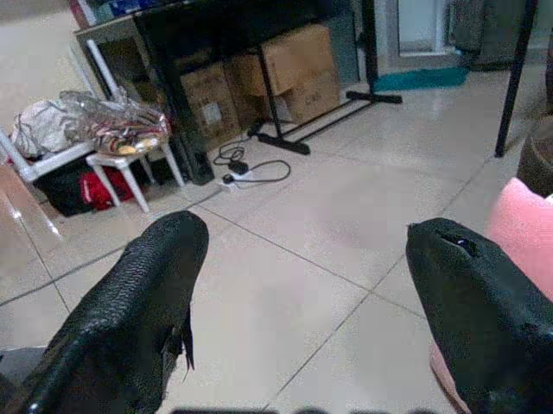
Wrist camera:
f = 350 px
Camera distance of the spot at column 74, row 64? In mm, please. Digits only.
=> 1600
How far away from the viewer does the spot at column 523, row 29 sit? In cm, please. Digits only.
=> 95.4
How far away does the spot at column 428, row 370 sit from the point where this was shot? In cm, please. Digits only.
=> 66.9
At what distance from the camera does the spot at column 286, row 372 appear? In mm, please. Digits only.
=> 732
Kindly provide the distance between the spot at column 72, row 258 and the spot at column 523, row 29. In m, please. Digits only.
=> 1.561
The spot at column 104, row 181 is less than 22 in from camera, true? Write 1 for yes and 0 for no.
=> 0
